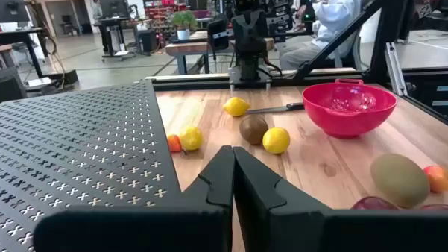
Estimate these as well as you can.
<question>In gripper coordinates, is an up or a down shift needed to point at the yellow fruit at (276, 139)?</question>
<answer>down</answer>
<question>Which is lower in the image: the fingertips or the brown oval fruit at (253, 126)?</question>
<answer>the fingertips</answer>
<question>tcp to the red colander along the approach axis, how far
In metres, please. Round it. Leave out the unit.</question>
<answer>0.26</answer>
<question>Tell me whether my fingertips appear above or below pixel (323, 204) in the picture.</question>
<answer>above</answer>
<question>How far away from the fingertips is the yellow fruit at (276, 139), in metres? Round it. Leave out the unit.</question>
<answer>0.30</answer>
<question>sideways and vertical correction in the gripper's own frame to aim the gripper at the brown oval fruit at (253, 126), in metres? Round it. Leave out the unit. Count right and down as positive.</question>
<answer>(0.06, 0.10)</answer>
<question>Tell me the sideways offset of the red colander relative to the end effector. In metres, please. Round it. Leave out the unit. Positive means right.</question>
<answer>0.22</answer>
